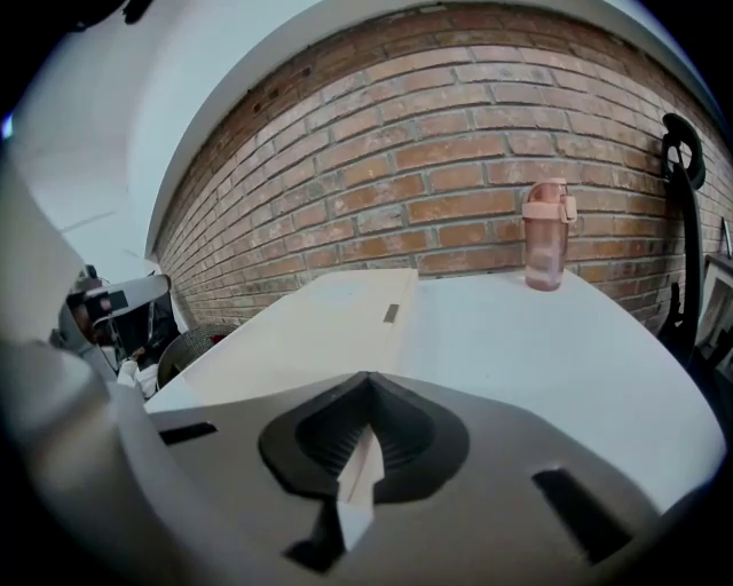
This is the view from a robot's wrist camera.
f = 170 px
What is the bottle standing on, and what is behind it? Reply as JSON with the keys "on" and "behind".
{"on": "white table", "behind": "brick wall"}
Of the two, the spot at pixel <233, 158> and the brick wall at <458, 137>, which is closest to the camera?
brick wall at <458, 137>
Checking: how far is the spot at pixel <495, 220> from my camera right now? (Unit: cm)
29.7
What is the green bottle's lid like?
The bottle is pink, not green; its lid is pink with a loop.
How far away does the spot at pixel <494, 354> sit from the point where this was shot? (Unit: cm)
16.6
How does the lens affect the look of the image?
The wide fisheye lens makes straight lines curve and leaves the corners dark.
